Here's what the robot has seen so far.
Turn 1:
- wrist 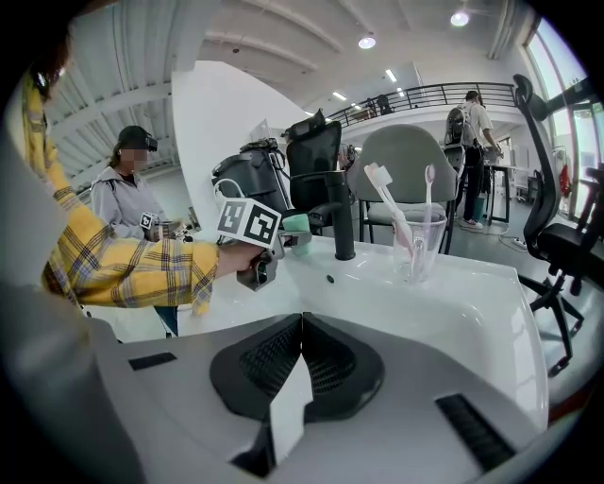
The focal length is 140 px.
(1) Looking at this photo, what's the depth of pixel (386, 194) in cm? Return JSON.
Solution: {"answer_cm": 16.4}
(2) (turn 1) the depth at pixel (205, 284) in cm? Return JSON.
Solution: {"answer_cm": 20.4}
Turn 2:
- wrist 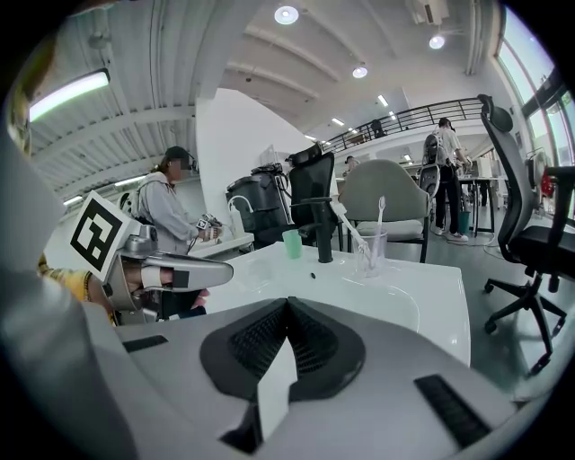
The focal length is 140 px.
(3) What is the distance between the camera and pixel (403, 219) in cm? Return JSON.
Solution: {"answer_cm": 48.4}
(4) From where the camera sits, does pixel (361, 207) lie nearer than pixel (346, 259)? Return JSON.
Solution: {"answer": false}
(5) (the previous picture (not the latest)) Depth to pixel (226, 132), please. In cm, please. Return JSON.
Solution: {"answer_cm": 159.6}
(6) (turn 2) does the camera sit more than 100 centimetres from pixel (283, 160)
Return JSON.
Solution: {"answer": true}
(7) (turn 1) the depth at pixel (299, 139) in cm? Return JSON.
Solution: {"answer_cm": 98.1}
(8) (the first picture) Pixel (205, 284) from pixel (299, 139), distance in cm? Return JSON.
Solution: {"answer_cm": 118.3}
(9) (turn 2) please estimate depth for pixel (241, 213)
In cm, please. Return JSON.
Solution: {"answer_cm": 133.6}
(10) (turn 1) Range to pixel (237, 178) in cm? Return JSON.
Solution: {"answer_cm": 108.4}
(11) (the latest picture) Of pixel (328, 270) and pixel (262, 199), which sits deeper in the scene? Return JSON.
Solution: {"answer": "pixel (262, 199)"}
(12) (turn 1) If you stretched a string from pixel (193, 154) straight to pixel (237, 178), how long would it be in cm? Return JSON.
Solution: {"answer_cm": 80.1}
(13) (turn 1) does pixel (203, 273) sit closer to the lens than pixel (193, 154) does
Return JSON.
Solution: {"answer": true}
